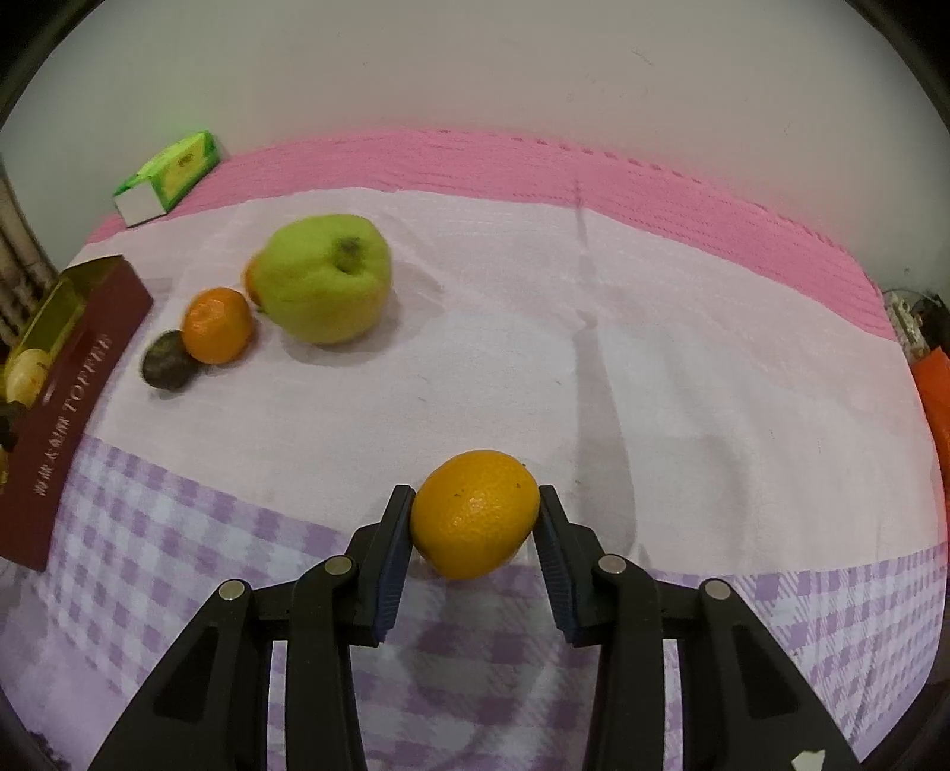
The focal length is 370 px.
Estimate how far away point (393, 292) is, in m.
0.189
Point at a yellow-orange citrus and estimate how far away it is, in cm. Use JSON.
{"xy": [474, 513], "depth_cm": 9.4}
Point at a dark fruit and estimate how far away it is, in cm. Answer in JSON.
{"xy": [170, 360], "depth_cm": 14.2}
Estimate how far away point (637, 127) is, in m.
0.272
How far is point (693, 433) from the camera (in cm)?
14.6
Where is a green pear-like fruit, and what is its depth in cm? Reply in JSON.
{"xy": [327, 279], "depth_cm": 12.6}
